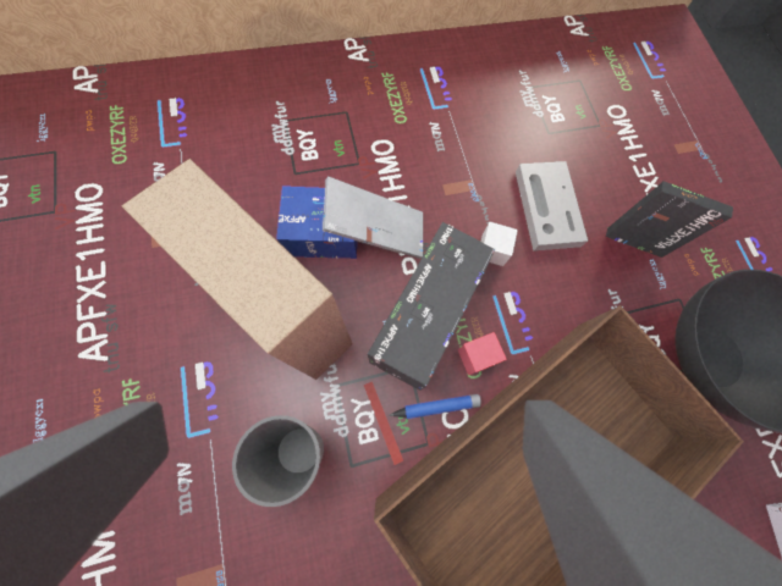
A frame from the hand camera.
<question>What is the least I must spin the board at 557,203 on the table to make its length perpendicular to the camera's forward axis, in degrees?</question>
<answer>~84 deg</answer>
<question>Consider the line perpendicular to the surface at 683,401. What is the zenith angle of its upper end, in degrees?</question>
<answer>~90 deg</answer>
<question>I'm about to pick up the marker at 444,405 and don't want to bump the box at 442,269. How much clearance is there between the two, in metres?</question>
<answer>~0.014 m</answer>
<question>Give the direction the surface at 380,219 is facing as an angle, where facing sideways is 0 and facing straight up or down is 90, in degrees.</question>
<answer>~58 deg</answer>
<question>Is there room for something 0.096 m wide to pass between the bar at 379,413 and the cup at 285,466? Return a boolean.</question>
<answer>false</answer>
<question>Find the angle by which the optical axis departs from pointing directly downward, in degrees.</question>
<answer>~17 deg</answer>
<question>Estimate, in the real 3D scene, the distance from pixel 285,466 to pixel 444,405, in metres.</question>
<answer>~0.181 m</answer>
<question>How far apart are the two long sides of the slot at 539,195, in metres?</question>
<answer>~0.017 m</answer>
